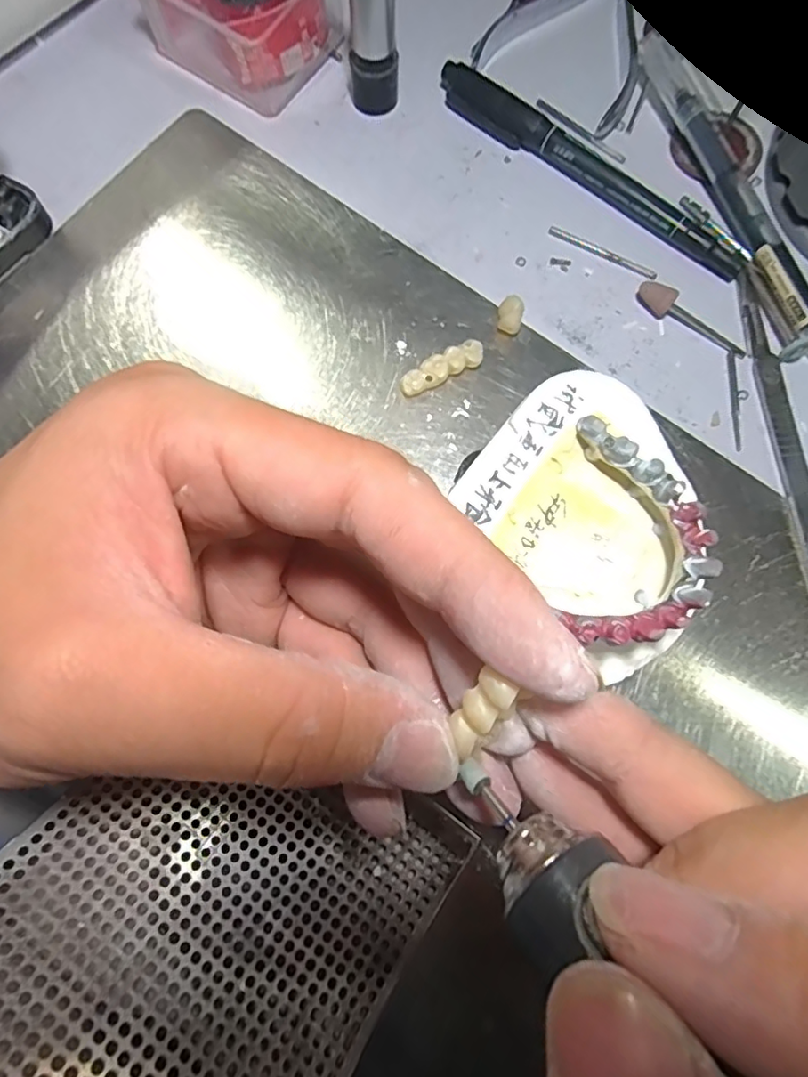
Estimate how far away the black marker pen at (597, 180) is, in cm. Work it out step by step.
Edge pixels: (442, 76), (739, 269)
Actual size across the line of sight ≈ 13.7 cm
Size in pixels = sqrt((739 - 442)^2 + (269 - 76)^2) = 354 px
Focal length ≈ 550 px
Depth = focal length * actual size / size in pixels = 550 * 13.7 / 354 = 21.3 cm
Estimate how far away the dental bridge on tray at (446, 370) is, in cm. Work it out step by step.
Edge pixels: (400, 388), (483, 347)
Actual size across the line of sight ≈ 3.3 cm
Size in pixels = sqrt((483 - 400)^2 + (388 - 347)^2) = 93 px
Depth = focal length * actual size / size in pixels = 550 * 3.3 / 93 = 19.5 cm
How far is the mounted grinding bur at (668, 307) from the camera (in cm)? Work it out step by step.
Edge pixels: (636, 300), (745, 351)
Actual size across the line of sight ≈ 4.4 cm
Size in pixels = sqrt((745 - 636)^2 + (351 - 300)^2) = 120 px
Depth = focal length * actual size / size in pixels = 550 * 4.4 / 120 = 20.2 cm
